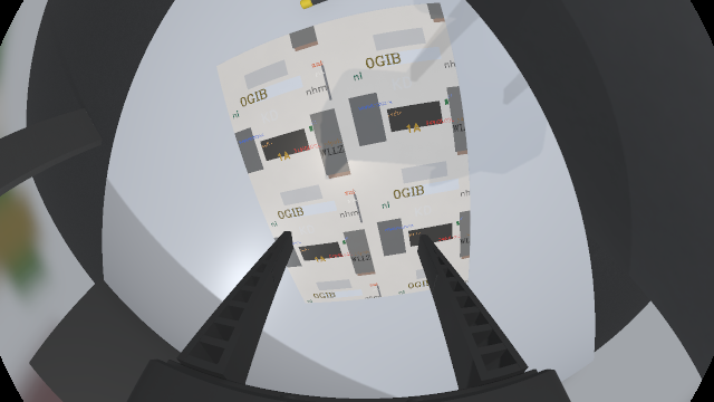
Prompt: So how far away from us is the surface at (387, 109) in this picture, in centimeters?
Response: 19.1 cm

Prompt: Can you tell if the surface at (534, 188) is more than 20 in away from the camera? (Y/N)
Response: N

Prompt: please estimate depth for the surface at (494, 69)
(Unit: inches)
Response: 6.5 in

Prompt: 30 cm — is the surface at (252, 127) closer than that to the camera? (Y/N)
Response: Y

